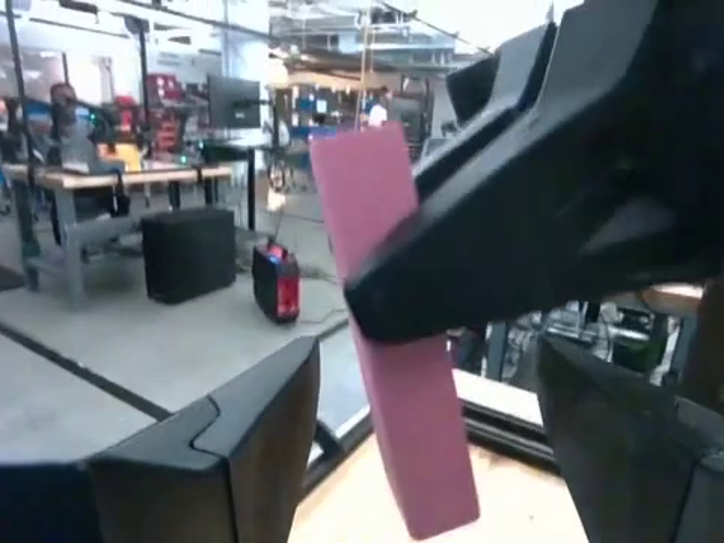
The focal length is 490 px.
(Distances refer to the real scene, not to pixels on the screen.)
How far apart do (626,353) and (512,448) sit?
2174 millimetres

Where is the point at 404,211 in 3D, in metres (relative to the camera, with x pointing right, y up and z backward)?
(0.007, 0.010, -0.082)

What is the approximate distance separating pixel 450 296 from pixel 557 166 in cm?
2.6

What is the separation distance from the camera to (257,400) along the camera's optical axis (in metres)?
0.073

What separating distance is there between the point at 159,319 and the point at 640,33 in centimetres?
336.3

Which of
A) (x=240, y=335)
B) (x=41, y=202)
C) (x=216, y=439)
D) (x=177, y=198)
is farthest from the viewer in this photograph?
(x=177, y=198)

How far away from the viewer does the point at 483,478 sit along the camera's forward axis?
597 mm

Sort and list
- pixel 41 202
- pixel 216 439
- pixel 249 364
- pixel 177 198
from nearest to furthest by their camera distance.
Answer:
pixel 216 439 → pixel 249 364 → pixel 41 202 → pixel 177 198

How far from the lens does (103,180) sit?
9.725 ft

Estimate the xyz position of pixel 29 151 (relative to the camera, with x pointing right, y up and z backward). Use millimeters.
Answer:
(-2064, 746, -3133)

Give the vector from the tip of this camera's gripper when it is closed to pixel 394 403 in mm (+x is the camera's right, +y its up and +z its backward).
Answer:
(-10, -4, 18)

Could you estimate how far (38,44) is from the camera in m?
3.764

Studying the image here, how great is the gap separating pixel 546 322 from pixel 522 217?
277.5 cm

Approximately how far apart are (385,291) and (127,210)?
12.265ft

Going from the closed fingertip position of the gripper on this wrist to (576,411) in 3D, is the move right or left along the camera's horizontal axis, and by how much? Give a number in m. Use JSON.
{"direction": "right", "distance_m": 0.022}

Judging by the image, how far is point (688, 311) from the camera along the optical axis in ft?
4.467

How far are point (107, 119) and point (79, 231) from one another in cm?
86.8

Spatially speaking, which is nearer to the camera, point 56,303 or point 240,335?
point 240,335

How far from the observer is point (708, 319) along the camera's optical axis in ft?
1.704

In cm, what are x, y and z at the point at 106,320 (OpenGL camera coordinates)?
(-157.4, -30.3, -308.9)

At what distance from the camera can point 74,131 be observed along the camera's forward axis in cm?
316.8

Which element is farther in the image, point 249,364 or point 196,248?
point 196,248

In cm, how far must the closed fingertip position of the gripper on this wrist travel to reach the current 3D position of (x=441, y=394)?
1.7

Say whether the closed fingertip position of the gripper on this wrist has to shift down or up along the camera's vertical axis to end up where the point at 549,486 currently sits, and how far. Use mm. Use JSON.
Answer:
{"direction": "down", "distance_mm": 246}

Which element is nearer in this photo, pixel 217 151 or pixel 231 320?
pixel 231 320

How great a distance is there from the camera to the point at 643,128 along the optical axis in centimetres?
7.2

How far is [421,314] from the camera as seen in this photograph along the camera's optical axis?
0.080 meters
